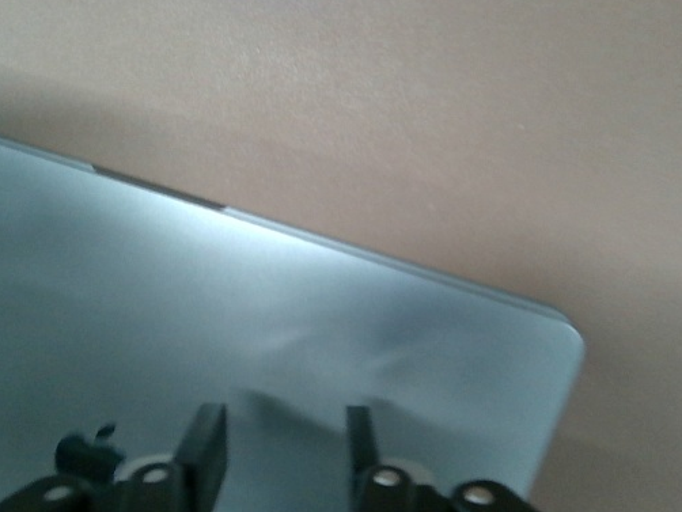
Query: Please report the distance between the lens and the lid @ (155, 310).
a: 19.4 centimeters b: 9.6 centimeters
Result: a
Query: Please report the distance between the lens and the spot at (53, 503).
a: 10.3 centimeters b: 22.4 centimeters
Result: a
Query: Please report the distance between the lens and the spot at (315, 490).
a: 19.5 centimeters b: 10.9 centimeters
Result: a
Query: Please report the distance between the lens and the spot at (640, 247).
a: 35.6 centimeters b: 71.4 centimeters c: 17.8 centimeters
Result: c
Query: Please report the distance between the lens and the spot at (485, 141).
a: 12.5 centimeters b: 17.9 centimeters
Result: b
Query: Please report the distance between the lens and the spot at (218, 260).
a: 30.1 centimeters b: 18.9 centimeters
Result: b
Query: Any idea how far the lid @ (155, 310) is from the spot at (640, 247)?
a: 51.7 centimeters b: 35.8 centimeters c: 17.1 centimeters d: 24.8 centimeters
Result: c
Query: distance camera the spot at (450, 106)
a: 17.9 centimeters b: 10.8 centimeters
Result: a
